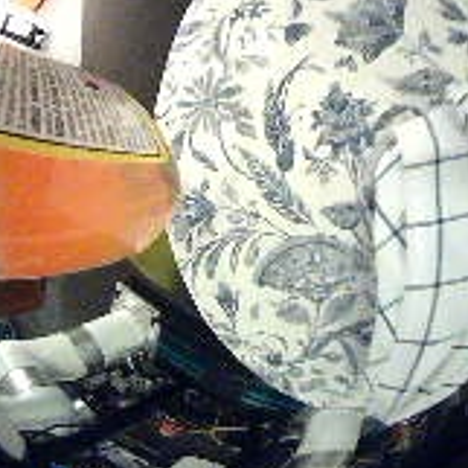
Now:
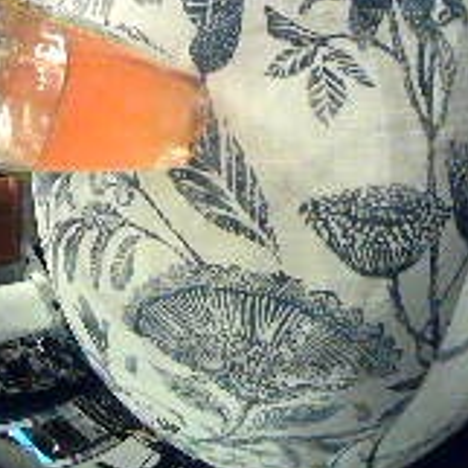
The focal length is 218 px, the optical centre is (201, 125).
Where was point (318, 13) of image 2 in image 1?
[320, 150]
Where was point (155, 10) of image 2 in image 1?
[252, 141]
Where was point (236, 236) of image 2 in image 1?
[302, 224]
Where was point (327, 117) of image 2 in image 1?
[324, 184]
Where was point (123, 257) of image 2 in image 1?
[253, 247]
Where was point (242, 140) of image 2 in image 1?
[300, 194]
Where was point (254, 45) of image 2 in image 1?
[300, 161]
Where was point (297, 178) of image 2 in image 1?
[318, 203]
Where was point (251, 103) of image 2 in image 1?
[301, 181]
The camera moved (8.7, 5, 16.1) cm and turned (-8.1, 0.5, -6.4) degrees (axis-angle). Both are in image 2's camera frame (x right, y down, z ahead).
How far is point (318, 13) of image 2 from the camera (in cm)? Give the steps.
Same point in image 1: (320, 150)
Lens distortion: too large to triangulate
Depth by eye ≈ 6.7 cm
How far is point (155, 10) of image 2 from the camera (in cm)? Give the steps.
Same point in image 1: (252, 141)
Lens distortion: too large to triangulate
Depth by eye ≈ 10.8 cm
